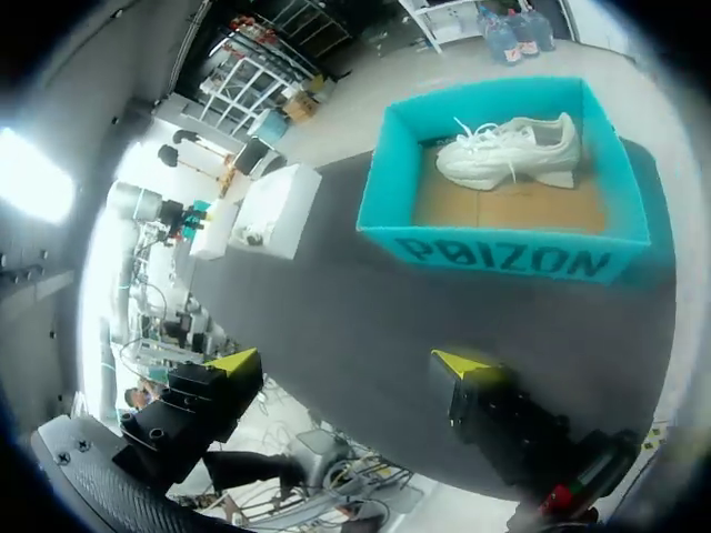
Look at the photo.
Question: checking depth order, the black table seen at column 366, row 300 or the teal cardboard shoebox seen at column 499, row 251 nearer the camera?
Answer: the teal cardboard shoebox

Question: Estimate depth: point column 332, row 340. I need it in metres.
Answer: ~0.517 metres

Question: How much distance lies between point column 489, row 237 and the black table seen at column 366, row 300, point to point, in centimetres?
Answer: ~30.9 centimetres

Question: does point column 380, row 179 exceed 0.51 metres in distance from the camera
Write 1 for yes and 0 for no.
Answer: 0

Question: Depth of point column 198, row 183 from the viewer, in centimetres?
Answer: ~367.9 centimetres

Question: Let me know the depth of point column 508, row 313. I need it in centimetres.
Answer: ~30.3 centimetres

